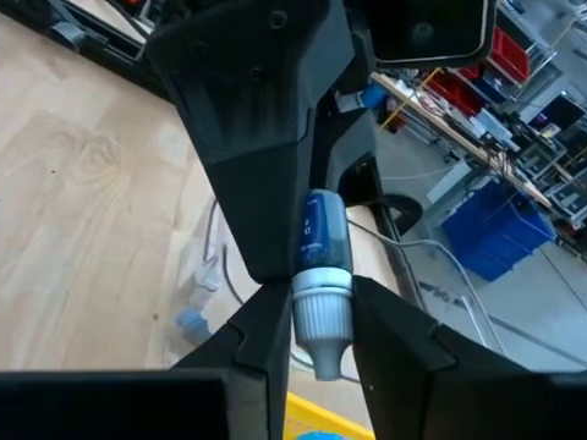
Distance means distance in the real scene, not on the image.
range the spot at column 510, row 61 to the spot at column 278, row 227:
4863 mm
range the spot at column 565, row 188 to the spot at column 287, row 177:
5744 mm
the spot at column 278, row 227 depth estimate:
97 mm
extra camera distance the spot at column 510, row 61 compared to the spot at column 281, row 307:
4018 mm
the spot at column 383, row 324 camera distance:
77 mm
Euclidean the spot at column 281, row 307–the spot at column 500, row 236:
3172 mm
the spot at column 565, row 188 depth estimate:
4809 mm
measured depth of the spot at column 500, row 236:
2878 mm
